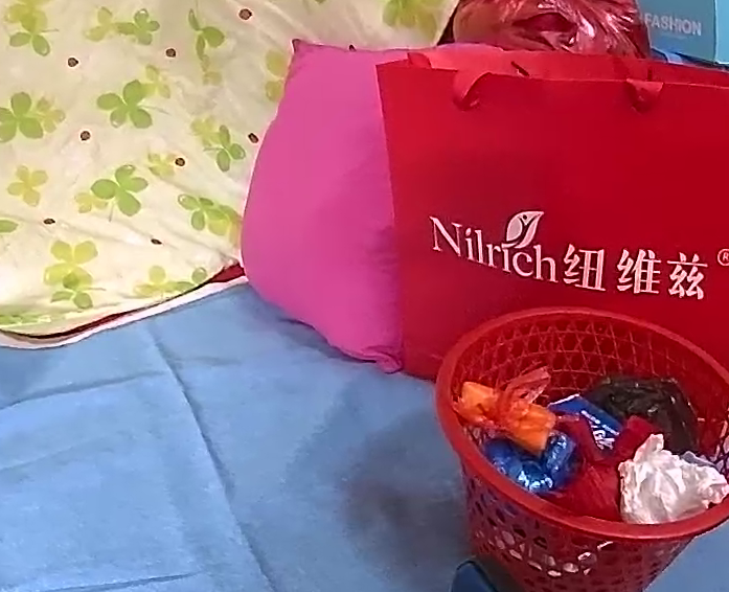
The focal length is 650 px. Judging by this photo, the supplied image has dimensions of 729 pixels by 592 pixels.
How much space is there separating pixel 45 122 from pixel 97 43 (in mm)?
175

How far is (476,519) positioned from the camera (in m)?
0.422

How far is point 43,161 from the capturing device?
3.347ft

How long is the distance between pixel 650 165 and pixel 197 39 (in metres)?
0.808

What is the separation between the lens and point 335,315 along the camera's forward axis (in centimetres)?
72.6

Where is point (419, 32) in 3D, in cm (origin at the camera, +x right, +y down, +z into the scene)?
(8.7, -33.8, 78.6)

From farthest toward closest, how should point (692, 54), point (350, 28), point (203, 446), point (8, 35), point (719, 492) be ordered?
point (8, 35) > point (350, 28) > point (692, 54) > point (203, 446) > point (719, 492)

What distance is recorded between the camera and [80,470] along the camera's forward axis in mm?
577

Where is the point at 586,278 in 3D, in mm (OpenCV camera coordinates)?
(183, -18, 505)

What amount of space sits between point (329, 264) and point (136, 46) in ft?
2.118

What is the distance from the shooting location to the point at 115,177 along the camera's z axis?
105.7 cm

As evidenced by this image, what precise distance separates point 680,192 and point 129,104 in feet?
3.095

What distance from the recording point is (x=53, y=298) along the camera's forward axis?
94.3cm

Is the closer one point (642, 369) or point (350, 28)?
point (642, 369)

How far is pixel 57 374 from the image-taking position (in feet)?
2.530

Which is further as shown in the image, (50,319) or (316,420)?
(50,319)

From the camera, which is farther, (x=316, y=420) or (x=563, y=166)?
(x=316, y=420)

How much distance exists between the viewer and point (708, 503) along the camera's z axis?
0.319 metres

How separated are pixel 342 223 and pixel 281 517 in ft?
1.064

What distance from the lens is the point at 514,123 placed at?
18.57 inches

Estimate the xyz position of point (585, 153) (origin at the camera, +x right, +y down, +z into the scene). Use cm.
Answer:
(16.9, -10.8, 45.6)

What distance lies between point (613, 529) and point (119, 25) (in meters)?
1.097

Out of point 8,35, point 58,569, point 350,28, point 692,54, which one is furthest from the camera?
point 8,35
